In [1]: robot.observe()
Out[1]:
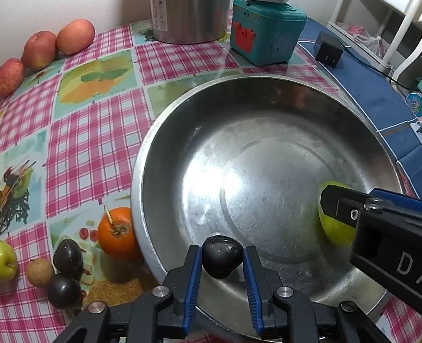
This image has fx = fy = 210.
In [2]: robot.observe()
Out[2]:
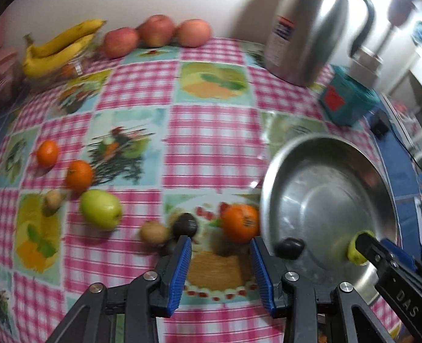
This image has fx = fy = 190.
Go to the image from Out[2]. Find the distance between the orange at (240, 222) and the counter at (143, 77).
0.272 meters

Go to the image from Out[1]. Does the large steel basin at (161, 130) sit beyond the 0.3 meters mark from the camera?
no

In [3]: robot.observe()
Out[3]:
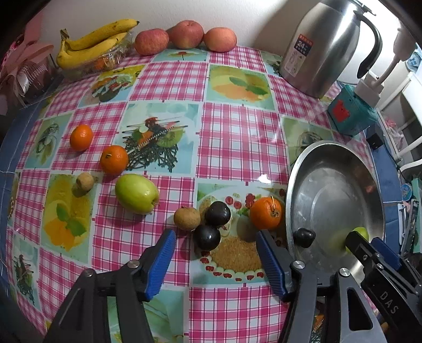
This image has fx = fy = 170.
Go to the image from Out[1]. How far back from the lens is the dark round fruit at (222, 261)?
0.115 meters

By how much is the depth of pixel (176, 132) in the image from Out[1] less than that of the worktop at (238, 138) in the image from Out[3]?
0.051 meters

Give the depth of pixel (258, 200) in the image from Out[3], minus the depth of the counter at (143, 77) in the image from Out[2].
-0.104 meters

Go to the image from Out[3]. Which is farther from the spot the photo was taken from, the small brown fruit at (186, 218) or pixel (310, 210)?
pixel (310, 210)

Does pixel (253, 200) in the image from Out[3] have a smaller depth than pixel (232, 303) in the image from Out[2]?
no

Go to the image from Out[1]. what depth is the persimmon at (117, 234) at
0.119 meters

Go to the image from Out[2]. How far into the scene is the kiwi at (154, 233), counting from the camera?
0.156 meters

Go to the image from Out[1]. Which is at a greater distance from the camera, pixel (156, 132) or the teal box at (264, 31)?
the teal box at (264, 31)

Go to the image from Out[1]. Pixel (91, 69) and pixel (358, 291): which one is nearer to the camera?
pixel (358, 291)

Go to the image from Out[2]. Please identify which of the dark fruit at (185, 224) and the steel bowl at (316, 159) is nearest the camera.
the dark fruit

